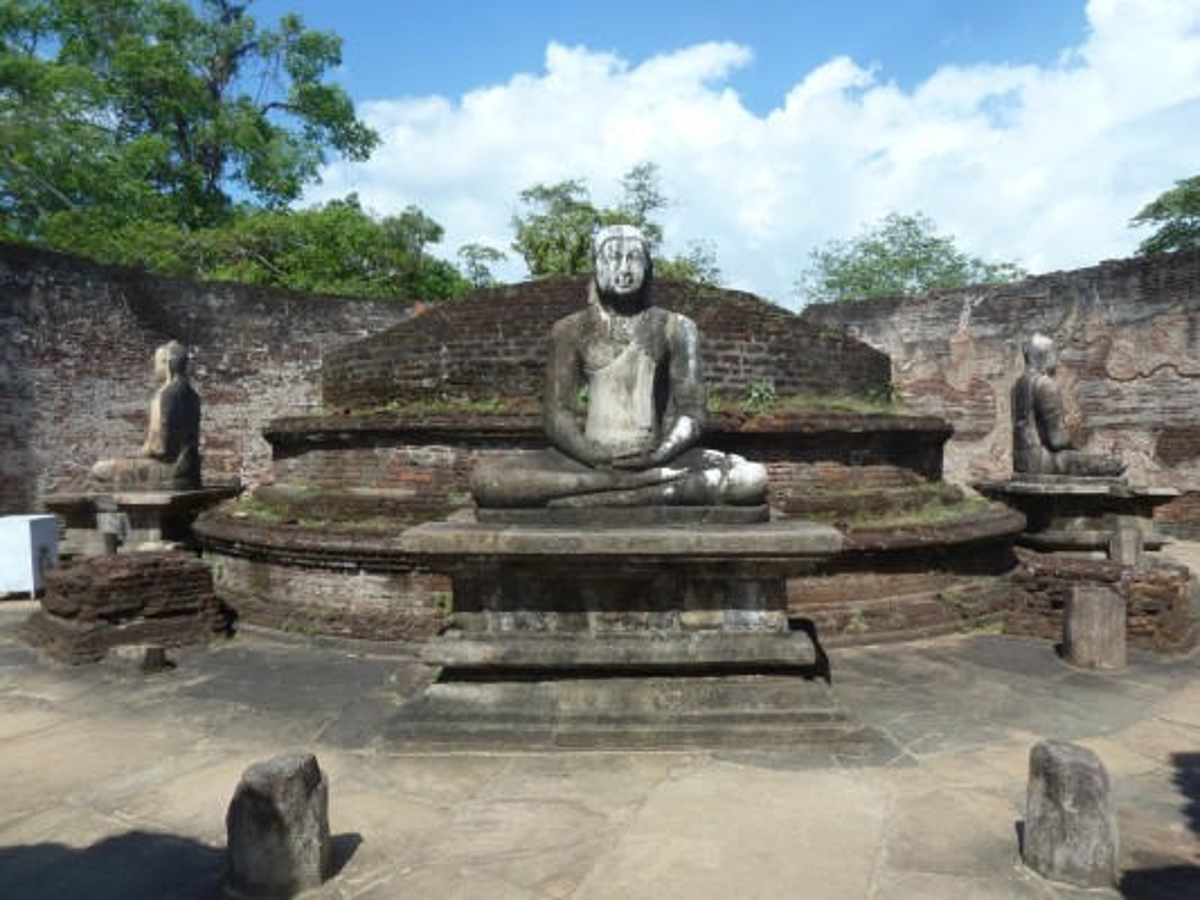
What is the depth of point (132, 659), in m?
4.72
